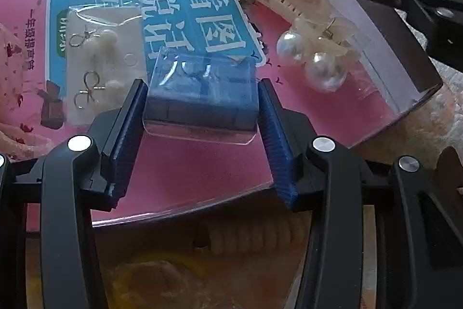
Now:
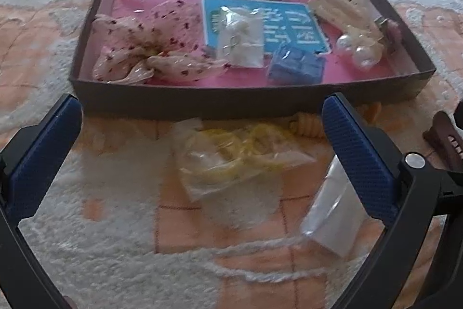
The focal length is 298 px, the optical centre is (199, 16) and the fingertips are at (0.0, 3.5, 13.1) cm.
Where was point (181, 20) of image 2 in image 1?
out of view
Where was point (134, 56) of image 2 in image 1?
out of view
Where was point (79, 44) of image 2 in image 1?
out of view
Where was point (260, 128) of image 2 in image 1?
[140, 271]
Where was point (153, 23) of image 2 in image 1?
out of view
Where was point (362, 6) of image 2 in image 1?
out of view
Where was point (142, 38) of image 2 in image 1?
out of view
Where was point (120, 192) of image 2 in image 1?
out of view
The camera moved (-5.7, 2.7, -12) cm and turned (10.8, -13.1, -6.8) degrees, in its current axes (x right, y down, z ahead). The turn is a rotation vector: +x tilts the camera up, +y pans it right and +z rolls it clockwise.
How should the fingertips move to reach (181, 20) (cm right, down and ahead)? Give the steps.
In image 1: out of view, so can't triangulate
Depth by eye: about 24.1 cm
Right of the camera = (x - centre x) * depth / focal length = (181 - 199) * 24.1 / 298 = -1.5 cm
Down from the camera = (y - centre y) * depth / focal length = (20 - 16) * 24.1 / 298 = 0.3 cm
From the fingertips = (right, down, depth) - fingertips = (-1.5, 0.3, 24.1) - (0.0, 3.5, 13.1) = (-1.5, -3.2, 11.0) cm
Between the fingers? no
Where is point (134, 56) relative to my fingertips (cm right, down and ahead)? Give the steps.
In image 1: out of view, so can't triangulate
Depth by eye: about 21.3 cm
Right of the camera = (x - centre x) * depth / focal length = (134 - 199) * 21.3 / 298 = -4.6 cm
Down from the camera = (y - centre y) * depth / focal length = (56 - 16) * 21.3 / 298 = 2.9 cm
From the fingertips = (right, down, depth) - fingertips = (-4.6, 2.9, 21.3) - (0.0, 3.5, 13.1) = (-4.6, -0.6, 8.2) cm
Between the fingers? no
